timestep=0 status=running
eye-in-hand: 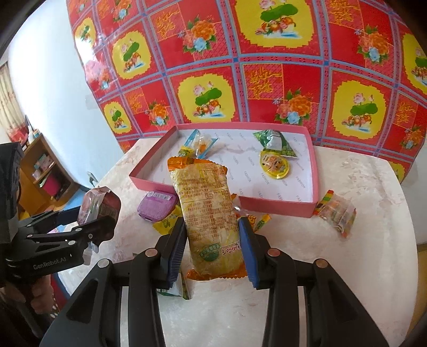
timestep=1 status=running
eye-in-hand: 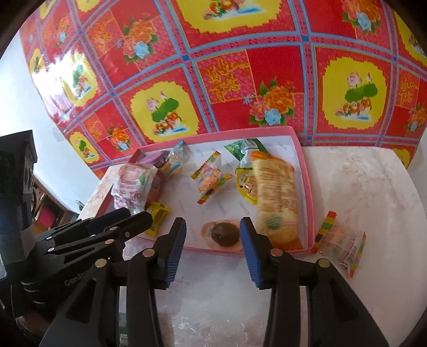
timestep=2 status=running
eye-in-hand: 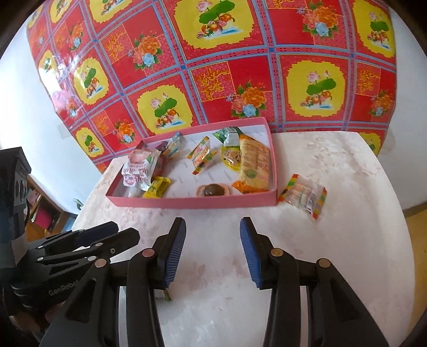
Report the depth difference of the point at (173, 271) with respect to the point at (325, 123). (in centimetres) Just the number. -17.6
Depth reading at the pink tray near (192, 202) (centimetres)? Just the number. 20.6
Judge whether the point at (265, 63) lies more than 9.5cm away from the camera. Yes.
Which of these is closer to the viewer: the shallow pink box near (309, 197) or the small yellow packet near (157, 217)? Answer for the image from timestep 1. shallow pink box
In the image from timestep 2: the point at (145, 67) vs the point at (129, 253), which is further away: point at (145, 67)
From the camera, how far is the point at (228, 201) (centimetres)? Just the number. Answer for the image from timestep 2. 19.0
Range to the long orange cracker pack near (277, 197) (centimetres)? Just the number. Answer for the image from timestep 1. 14.1
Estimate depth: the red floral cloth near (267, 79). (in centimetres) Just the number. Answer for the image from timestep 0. 22.4
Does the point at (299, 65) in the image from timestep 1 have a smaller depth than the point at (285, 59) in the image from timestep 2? Yes.
